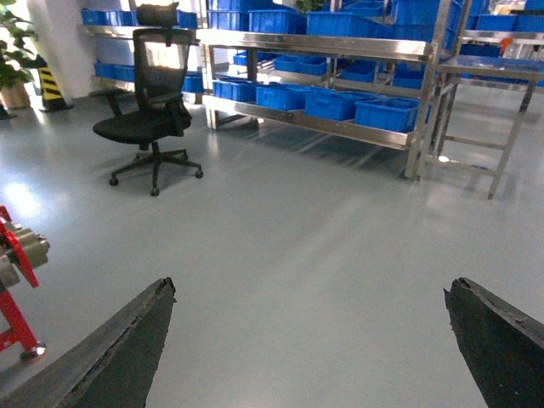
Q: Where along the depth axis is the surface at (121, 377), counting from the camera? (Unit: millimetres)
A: approximately 72 mm
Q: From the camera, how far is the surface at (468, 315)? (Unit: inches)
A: approximately 3.6 in
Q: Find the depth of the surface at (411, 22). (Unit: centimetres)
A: approximately 234.4 cm
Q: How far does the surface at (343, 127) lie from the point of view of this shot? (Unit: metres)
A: approximately 2.414 m
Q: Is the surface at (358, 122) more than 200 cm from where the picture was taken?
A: yes
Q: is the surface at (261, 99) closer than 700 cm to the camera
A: yes
